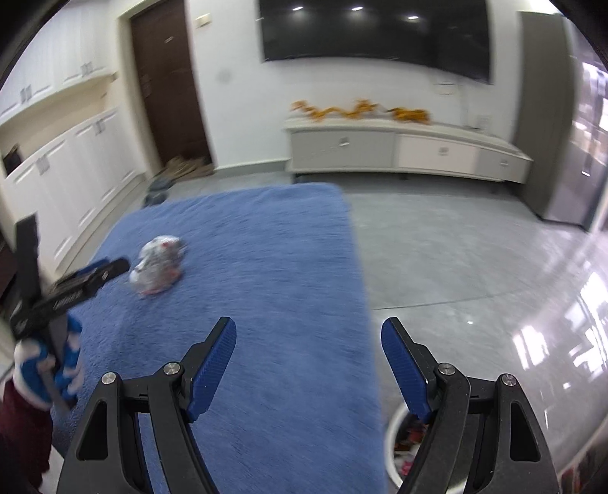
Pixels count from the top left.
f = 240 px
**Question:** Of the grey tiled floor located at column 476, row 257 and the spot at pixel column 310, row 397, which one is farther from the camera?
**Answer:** the grey tiled floor located at column 476, row 257

